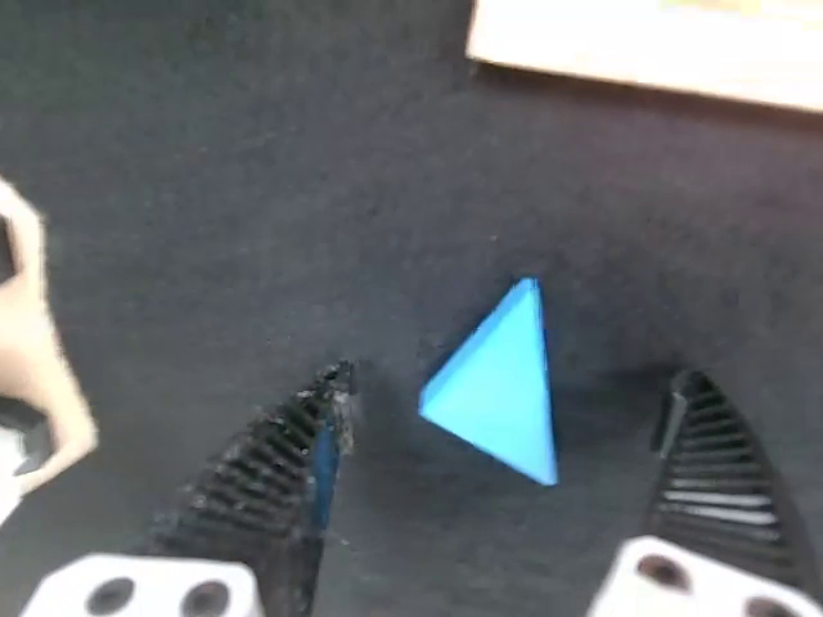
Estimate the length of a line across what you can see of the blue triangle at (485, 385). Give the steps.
Actual size ≈ 2.7 cm
Endpoints: (421, 392), (548, 380)
Size in the image = √((548 − 421)² + (392 − 380)²) = 128 px
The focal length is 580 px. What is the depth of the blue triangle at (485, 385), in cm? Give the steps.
Depth = focal length × actual size / size in the image = 580 × 2.7 / 128 = 12.2 cm
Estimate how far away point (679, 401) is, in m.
0.107
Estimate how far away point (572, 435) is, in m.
0.131
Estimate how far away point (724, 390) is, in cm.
12.3
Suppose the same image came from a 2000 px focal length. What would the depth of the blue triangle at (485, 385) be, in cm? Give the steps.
Depth = focal length × actual size / size in the image = 2000 × 2.7 / 128 = 42.2 cm
